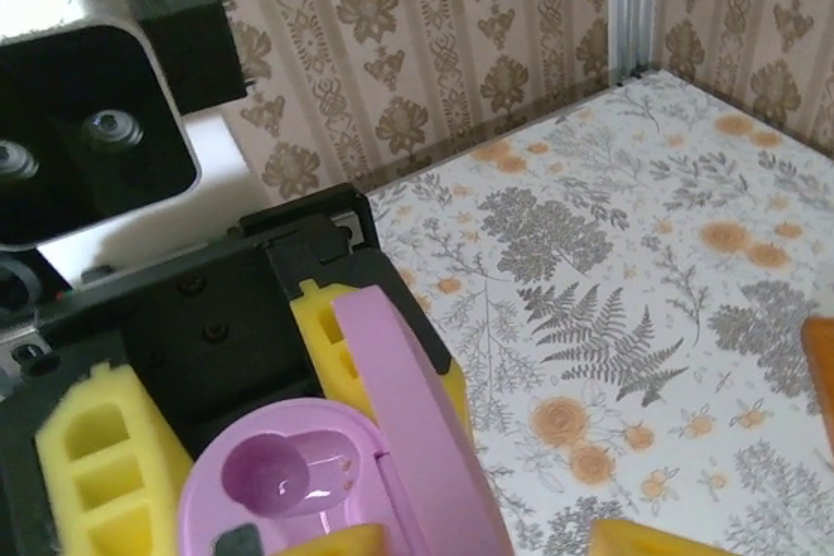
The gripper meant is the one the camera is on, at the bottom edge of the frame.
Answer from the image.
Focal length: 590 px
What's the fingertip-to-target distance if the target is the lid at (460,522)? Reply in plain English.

The lid at (460,522) lies roughly 0.022 metres from the fingertips.

